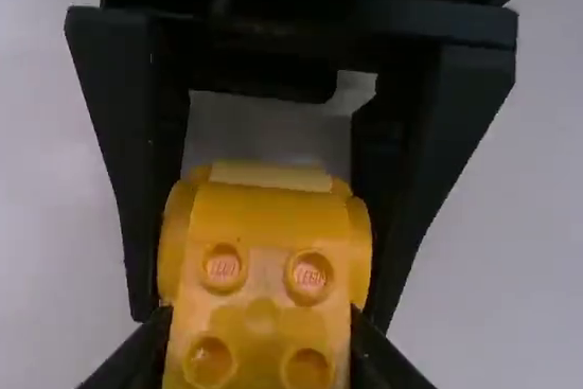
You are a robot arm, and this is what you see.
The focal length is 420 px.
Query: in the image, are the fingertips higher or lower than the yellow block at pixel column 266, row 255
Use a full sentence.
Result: In the image, the fingertips appear lower than the yellow block at pixel column 266, row 255.
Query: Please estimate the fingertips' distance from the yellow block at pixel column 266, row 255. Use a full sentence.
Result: The gap from the gripper tips to the yellow block at pixel column 266, row 255 is around 1.0 inches.
